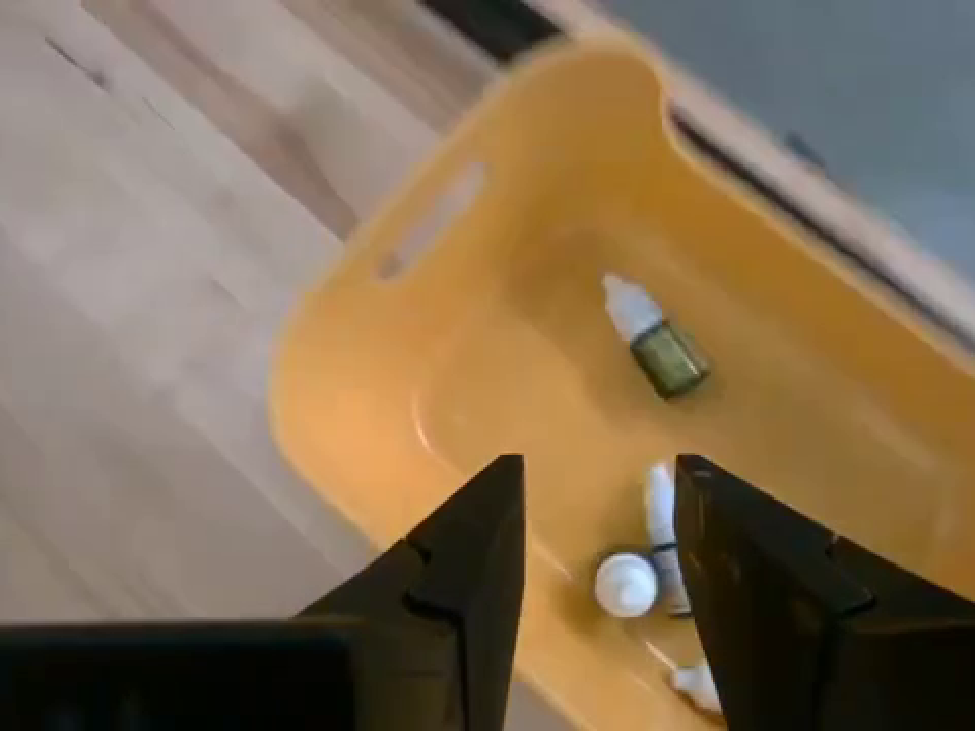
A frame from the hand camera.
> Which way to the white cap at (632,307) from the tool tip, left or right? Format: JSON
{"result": "right"}
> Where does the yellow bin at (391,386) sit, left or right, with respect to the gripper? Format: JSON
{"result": "left"}
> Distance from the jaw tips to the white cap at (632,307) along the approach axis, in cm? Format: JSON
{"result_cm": 13.2}
